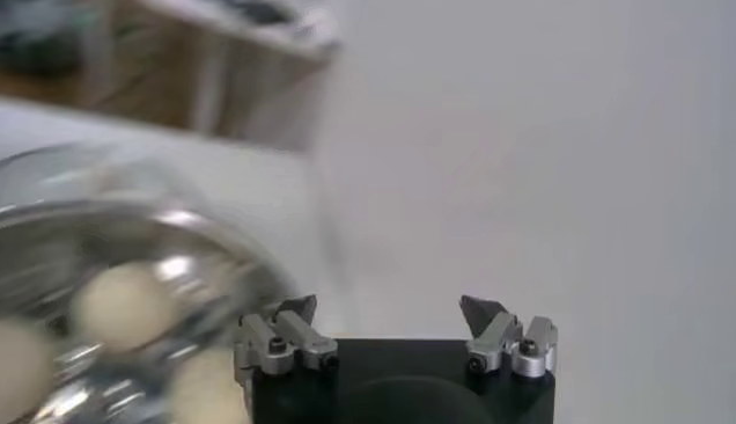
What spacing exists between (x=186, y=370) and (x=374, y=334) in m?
0.303

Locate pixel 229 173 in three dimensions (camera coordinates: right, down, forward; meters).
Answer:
(-0.266, -0.074, 0.730)

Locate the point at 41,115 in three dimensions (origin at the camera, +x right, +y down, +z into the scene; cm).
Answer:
(-54.7, -16.1, 63.6)

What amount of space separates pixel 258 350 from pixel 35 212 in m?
0.278

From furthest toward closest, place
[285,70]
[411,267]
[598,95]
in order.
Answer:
1. [285,70]
2. [411,267]
3. [598,95]

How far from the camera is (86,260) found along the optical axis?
35.5 centimetres

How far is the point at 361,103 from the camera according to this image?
0.679 meters

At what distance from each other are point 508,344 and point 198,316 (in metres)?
0.296

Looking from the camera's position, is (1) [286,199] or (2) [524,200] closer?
(2) [524,200]

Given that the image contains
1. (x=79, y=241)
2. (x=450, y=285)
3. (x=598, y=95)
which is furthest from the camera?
(x=450, y=285)

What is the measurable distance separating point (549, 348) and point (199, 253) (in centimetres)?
32.5

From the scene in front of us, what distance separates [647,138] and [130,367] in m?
0.445

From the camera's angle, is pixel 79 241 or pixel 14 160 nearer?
pixel 79 241

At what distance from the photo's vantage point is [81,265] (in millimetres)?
353

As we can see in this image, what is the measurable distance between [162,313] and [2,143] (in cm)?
47.7

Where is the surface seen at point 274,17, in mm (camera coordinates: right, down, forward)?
(-185, -385, 753)

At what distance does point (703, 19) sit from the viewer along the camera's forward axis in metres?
0.228

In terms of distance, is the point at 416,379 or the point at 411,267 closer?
the point at 416,379

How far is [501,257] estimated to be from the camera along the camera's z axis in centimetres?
35.8

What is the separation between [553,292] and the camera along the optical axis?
0.305 meters

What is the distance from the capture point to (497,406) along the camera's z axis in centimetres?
12.9

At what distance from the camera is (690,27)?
0.764ft

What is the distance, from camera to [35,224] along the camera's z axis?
30.6 centimetres
